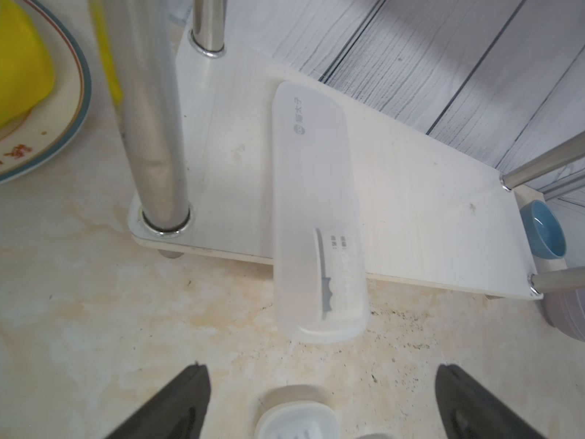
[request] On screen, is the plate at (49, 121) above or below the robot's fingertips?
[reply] In the image, the plate at (49, 121) is above the robot's fingertips.
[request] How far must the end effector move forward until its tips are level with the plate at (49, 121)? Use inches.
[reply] Ignoring sideways offset, the plate at (49, 121) is ahead of the fingertips along the tool axis by 5.6 in.
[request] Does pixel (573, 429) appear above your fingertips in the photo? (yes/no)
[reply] No.
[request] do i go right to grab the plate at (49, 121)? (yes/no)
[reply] No.
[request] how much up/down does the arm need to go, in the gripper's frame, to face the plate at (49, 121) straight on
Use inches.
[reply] The tool-frame vertical offset from the gripper line to the plate at (49, 121) comes out to 2.9 in up.
